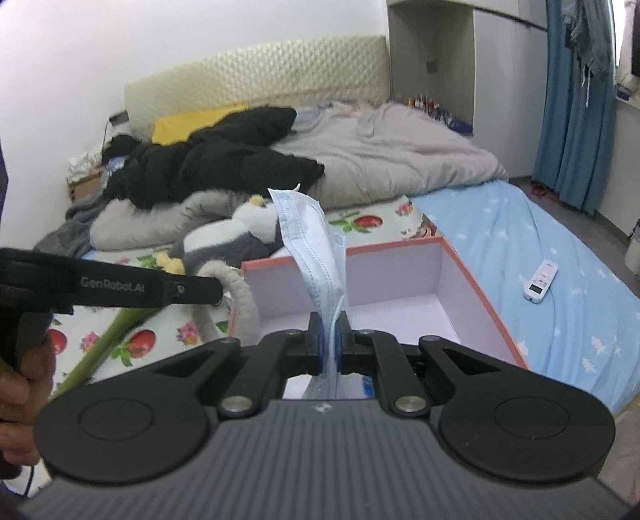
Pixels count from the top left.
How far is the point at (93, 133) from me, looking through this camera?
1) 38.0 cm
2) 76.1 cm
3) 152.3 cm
3
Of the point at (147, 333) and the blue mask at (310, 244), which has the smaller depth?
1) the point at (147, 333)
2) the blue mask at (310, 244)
2
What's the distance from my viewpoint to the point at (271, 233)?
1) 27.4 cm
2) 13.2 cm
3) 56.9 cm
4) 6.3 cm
3
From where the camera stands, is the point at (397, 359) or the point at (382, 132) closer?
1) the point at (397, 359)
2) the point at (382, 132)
1
